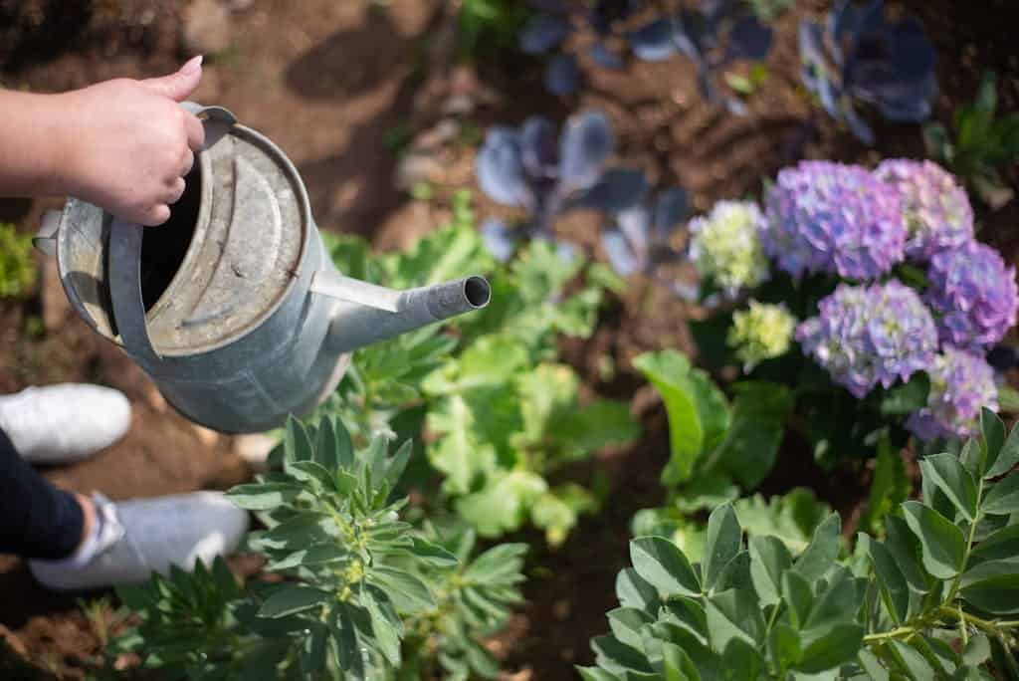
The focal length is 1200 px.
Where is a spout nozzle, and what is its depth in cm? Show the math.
Location: (457, 297)
Edges: (408, 293), (492, 290)
Span in the image = √((492 - 408)² + (293 - 290)²) = 84 px
Actual span ≈ 6.5 cm
Depth = focal length × actual span / span in the image = 1200 × 6.5 / 84 = 92.9 cm
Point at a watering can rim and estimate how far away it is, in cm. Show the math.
Location: (189, 254)
Edges: (76, 309), (305, 195)
Span in the image = √((305 - 76)² + (309 - 195)²) = 256 px
Actual span ≈ 20.7 cm
Depth = focal length × actual span / span in the image = 1200 × 20.7 / 256 = 97.0 cm
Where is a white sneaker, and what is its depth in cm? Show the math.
Location: (146, 541)
Edges: (33, 572), (247, 512)
Span in the image = √((247 - 33)² + (572 - 512)²) = 222 px
Actual span ≈ 26.1 cm
Depth = focal length × actual span / span in the image = 1200 × 26.1 / 222 = 141.1 cm
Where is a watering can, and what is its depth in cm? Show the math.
Location: (235, 289)
Edges: (39, 233), (482, 307)
Span in the image = √((482 - 39)² + (307 - 233)²) = 449 px
Actual span ≈ 37.0 cm
Depth = focal length × actual span / span in the image = 1200 × 37.0 / 449 = 98.9 cm
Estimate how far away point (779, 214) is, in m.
1.29
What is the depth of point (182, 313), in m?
0.96
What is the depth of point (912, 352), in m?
1.19
